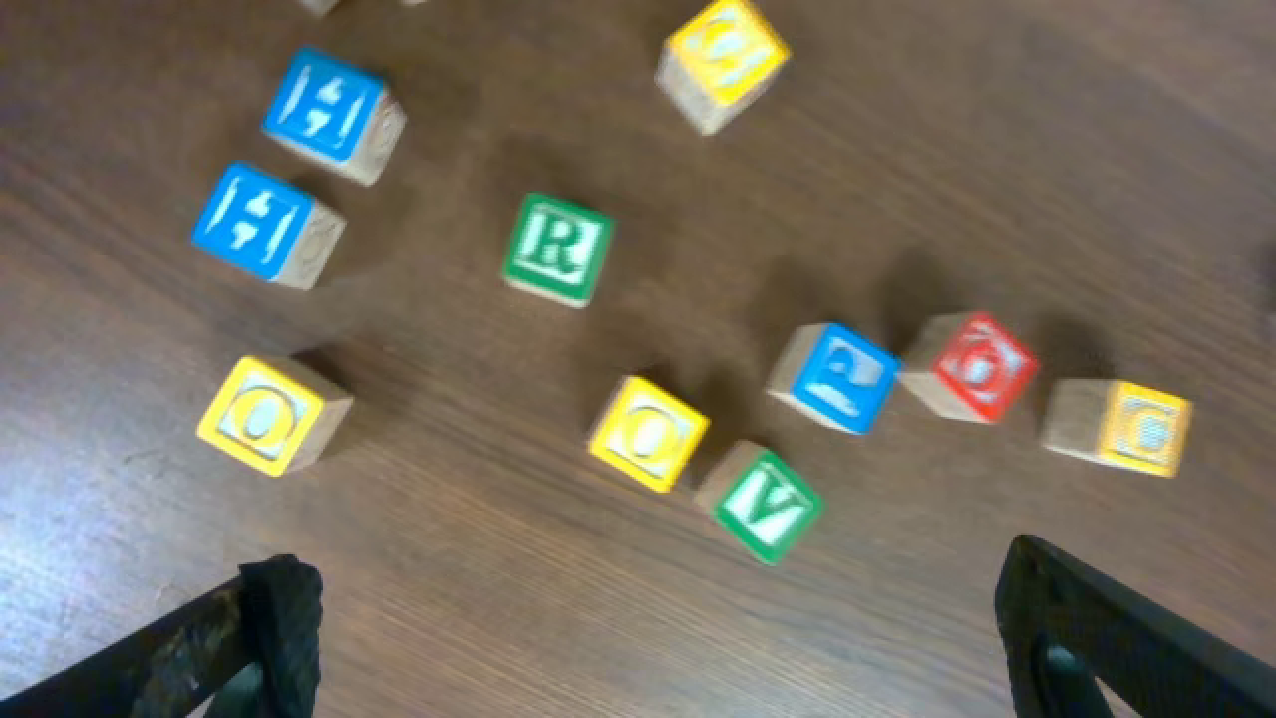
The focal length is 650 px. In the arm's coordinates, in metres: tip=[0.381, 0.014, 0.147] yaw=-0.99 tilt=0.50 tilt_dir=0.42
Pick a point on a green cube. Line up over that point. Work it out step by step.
Green cube: pixel (561, 242)
Spot straight below the gripper: (598, 462)
Error right in the image ≈ -0.016 m
Error up in the image ≈ 0.078 m
Image right, in the arm's axes = (cos(yaw), sin(yaw)) = (cos(-0.99), sin(-0.99)) = (0.549, -0.836)
Image up, in the arm's axes = (-sin(yaw), cos(yaw)) = (0.836, 0.549)
Move = error right × image right + error up × image up = -0.016 × (0.549, -0.836) + 0.078 × (0.836, 0.549) = (0.056, 0.056) m
Target = tip + move = (0.381, 0.014) + (0.056, 0.056) = (0.437, 0.070) m
Distance to move = √(0.056² + 0.056²) = 0.079 m
Lined up to begin with (within 0.02 m)? 0.079 ≥ 0.02, so no
